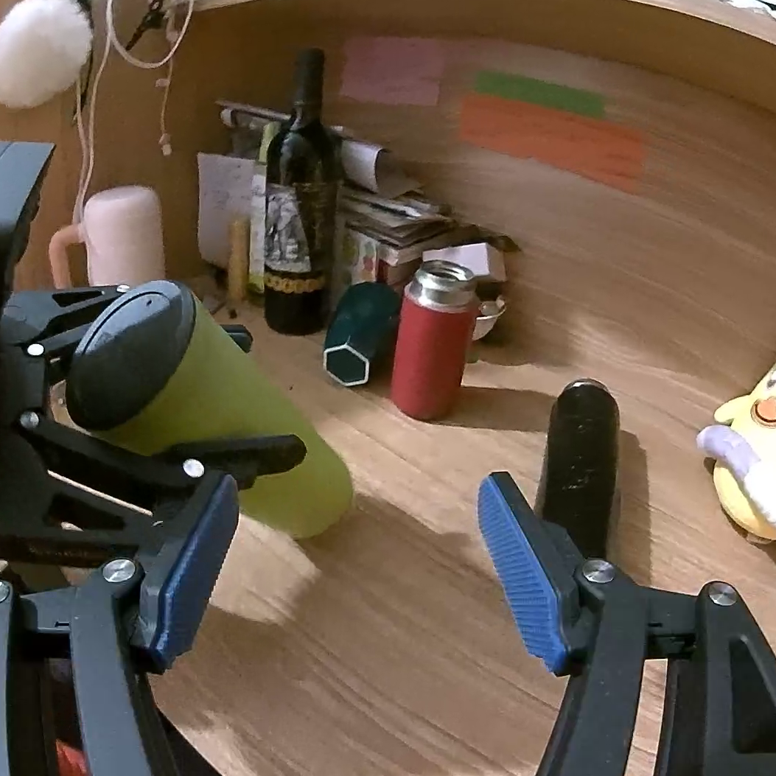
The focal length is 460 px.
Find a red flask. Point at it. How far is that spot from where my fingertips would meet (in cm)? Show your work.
Where the fingertips would meet: at (358, 492), depth ≈ 12.9 cm
Red flask: at (438, 312), depth ≈ 33.3 cm
Forward = object depth − fingertip depth = 33.3 − 12.9 = 20.4 cm
Right of the fingertips ≈ 6.2 cm
Down from the fingertips ≈ -7.7 cm
Total distance = √(forward² + right² + down²) = √(20.4² + 6.2² + (-7.7)²) = 22.7 cm
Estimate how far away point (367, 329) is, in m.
0.404
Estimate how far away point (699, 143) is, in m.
0.299
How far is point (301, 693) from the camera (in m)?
0.191
